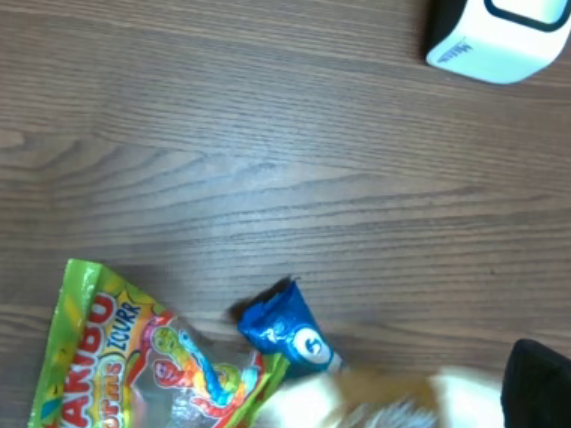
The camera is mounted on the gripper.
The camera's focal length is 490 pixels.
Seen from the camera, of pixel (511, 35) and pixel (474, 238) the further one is pixel (474, 238).
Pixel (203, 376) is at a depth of 31.9 centimeters.
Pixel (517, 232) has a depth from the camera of 44.5 centimeters.
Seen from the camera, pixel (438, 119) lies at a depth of 42.3 centimeters.
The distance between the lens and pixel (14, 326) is 33.0 centimeters.
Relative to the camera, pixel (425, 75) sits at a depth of 42.1 centimeters.
